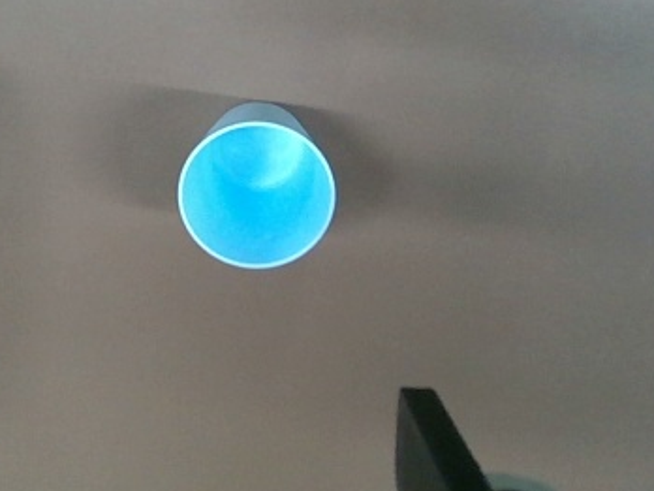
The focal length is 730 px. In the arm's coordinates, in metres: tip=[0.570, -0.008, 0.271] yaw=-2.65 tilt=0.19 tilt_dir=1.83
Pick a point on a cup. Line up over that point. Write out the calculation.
Cup: at (254, 185)
Going straight down, the gripper lands at: (232, 130)
Gap right in the picture ~ 0.013 m
Gap up in the picture ~ -0.034 m
Picture right, in the arm's axes = (cos(yaw), sin(yaw)) = (cos(-2.65), sin(-2.65)) = (-0.882, -0.472)
Picture up, in the arm's axes = (-sin(yaw), cos(yaw)) = (0.472, -0.882)
Move = gap right * picture right + gap up * picture up = 0.013 * (-0.882, -0.472) + (-0.034) * (0.472, -0.882) = (-0.028, 0.024) m
Target = tip + move = (0.570, -0.008) + (-0.028, 0.024) = (0.542, 0.016) m
Length of the move = sqrt((-0.028)**2 + 0.024**2) = 0.037 m
Lined up before moving (within 0.02 m)? 0.037 >= 0.02, so no
